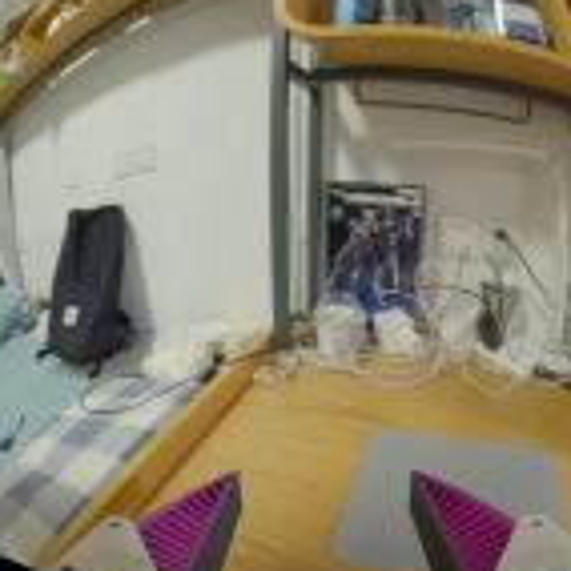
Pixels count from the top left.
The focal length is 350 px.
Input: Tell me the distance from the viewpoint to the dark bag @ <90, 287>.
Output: Depth: 99.0 cm.
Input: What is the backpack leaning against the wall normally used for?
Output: Carrying belongings
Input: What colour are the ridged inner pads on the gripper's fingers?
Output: Magenta
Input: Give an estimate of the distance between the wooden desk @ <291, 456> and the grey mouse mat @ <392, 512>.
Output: Roughly 14.4 cm.
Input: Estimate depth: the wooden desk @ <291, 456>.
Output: Roughly 39.1 cm.
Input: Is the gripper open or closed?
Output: Open
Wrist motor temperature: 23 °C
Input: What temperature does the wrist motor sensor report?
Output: The wrist motor temperature is 23 °C.
